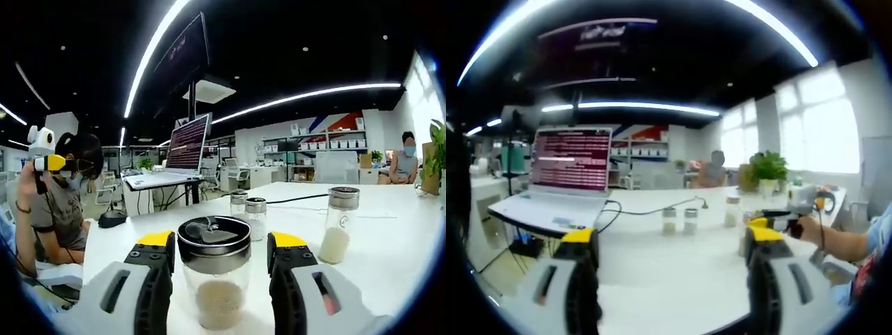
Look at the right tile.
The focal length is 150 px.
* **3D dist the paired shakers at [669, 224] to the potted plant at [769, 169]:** 94.2 cm
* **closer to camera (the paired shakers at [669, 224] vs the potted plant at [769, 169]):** the paired shakers
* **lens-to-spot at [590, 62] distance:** 35.2 cm
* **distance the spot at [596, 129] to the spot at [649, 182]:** 128.7 cm
